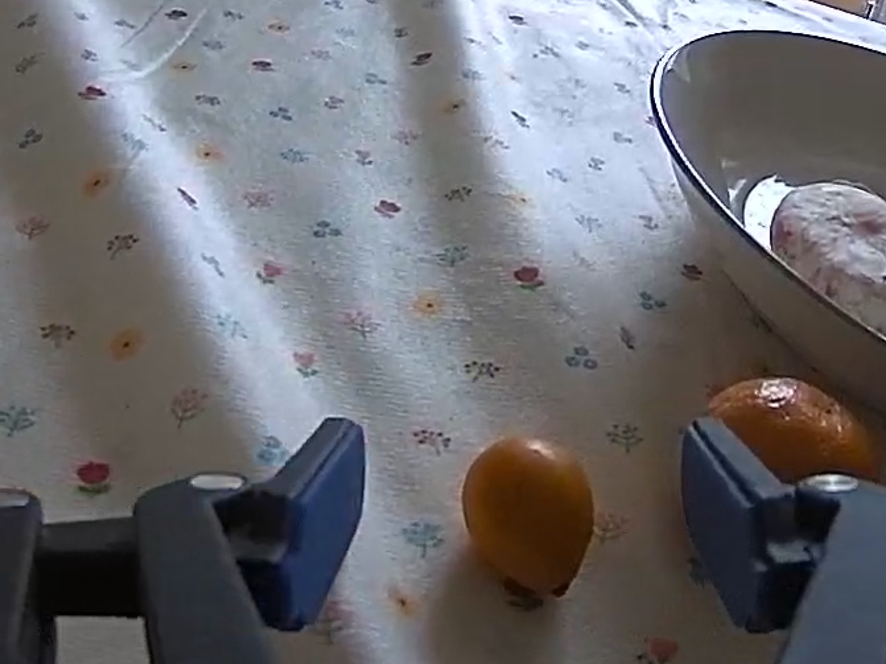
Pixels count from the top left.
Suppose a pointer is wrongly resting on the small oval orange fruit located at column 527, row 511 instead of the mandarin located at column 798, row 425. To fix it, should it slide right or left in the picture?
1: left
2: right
2: right
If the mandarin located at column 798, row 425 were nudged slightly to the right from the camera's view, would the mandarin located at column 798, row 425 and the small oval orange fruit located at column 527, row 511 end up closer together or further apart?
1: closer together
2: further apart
2: further apart
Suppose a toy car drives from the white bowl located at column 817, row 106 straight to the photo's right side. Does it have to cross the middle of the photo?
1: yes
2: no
2: no
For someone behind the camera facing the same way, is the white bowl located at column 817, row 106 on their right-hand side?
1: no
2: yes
2: yes
